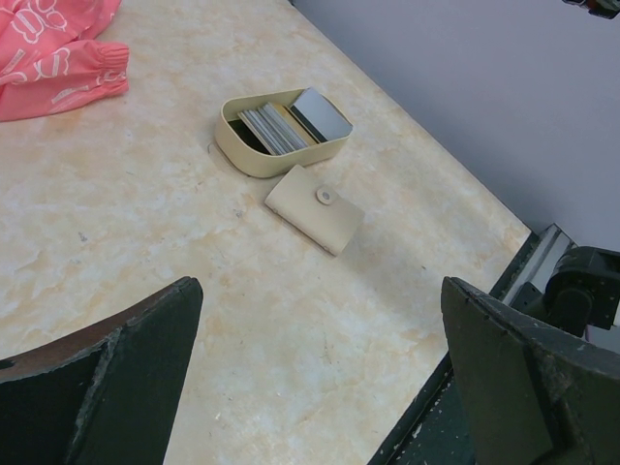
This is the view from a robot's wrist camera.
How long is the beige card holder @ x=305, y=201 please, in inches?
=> I make the beige card holder @ x=305, y=201 about 4.0 inches.
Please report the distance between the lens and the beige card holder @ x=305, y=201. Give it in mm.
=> Depth: 484 millimeters.
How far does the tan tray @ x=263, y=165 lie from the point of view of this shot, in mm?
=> Approximately 481 millimeters.
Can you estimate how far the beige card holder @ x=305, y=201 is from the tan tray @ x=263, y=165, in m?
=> My estimate is 0.064 meters.
